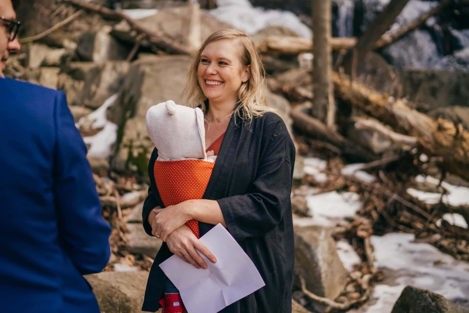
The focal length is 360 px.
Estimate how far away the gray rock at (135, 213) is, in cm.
393.2
